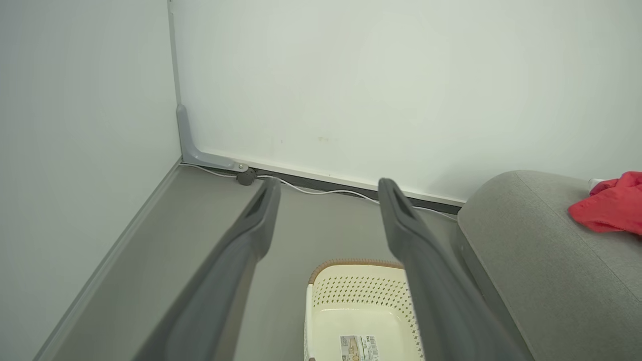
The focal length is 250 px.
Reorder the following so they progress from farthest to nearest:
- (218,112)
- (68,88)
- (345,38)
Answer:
1. (218,112)
2. (345,38)
3. (68,88)

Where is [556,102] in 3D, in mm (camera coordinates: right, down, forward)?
(622, -182, 610)

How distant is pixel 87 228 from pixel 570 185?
0.939 meters

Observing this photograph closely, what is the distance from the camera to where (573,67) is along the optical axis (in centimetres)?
55.1

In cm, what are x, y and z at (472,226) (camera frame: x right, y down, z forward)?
(39.4, 13.8, 61.7)

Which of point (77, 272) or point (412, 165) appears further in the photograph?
point (412, 165)

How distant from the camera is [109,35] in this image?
351 millimetres

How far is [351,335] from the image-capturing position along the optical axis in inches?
19.30

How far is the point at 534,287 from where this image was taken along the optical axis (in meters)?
0.441

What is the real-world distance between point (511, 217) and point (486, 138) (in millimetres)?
263

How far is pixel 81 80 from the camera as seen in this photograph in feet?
1.045

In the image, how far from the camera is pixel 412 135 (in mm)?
684

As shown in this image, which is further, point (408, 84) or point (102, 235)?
point (408, 84)

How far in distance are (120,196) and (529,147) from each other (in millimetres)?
1028

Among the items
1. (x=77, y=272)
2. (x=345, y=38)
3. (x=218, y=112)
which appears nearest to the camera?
(x=77, y=272)

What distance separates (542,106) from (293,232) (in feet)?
2.411

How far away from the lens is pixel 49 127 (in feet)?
0.937

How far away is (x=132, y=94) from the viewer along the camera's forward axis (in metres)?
0.429

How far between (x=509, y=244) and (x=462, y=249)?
0.159 meters

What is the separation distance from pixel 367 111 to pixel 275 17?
303 mm

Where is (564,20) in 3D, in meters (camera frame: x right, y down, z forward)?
(0.530, -0.326, 0.491)

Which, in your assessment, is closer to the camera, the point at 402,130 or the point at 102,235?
the point at 102,235

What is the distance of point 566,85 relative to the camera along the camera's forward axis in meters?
0.581
